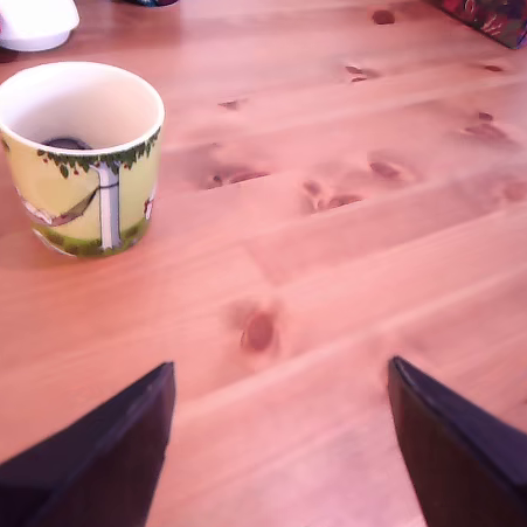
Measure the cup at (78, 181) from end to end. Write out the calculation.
True size ≈ 10.8 cm
Opposite edges: (78, 62), (78, 256)
Size in pixels = 256 - 62 = 194 px
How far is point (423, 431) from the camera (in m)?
0.10
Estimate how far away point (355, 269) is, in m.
0.34
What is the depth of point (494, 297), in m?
0.34
